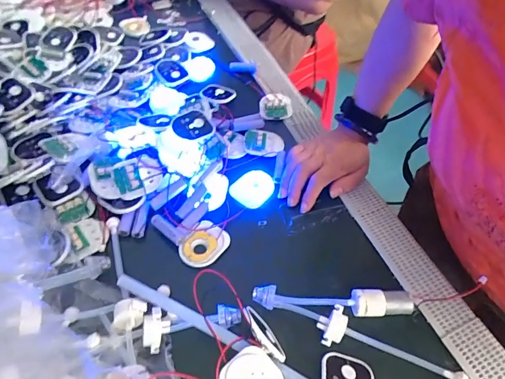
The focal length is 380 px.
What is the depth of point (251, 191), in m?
0.501
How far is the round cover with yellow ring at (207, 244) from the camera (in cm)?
44.7
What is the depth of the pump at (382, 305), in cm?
40.4
